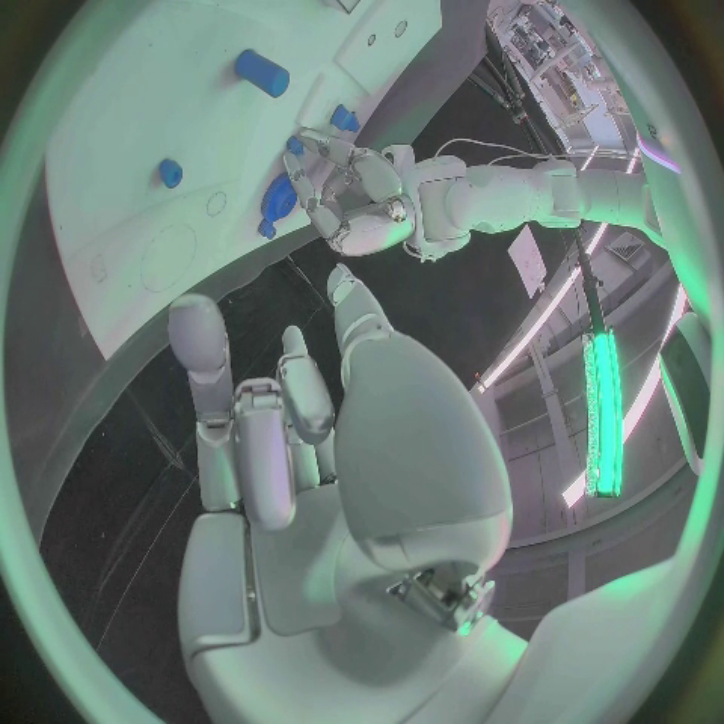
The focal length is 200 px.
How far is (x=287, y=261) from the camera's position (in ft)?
3.364

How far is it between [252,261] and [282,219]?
0.076 m

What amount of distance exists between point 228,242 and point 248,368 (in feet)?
2.028

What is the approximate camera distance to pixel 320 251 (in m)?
0.987

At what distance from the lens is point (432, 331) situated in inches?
38.24

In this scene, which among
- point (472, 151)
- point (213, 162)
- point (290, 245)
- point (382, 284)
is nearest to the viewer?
point (213, 162)

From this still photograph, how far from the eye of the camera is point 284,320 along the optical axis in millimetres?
928

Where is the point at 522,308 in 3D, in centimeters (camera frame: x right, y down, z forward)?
(97.1, -24.4, 92.3)

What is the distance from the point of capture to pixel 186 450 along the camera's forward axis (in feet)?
1.784

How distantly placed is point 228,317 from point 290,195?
67.3cm

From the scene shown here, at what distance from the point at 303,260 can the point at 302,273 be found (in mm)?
59

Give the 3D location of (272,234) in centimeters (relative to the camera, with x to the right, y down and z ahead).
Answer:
(-11.7, -14.4, 25.5)

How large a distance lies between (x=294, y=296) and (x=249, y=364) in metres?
0.396

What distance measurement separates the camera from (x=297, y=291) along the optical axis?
1.034 m

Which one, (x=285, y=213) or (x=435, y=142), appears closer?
(x=285, y=213)

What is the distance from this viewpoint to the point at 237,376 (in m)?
0.708

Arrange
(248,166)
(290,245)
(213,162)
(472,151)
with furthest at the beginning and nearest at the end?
(472,151) → (290,245) → (248,166) → (213,162)

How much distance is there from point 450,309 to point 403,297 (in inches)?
9.87

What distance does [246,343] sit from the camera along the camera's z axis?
772mm

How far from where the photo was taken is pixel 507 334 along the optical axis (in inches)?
38.06

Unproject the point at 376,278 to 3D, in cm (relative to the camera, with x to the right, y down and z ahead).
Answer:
(9.9, -30.0, 88.9)

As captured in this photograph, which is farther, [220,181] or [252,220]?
[252,220]

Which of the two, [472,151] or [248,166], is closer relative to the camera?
[248,166]
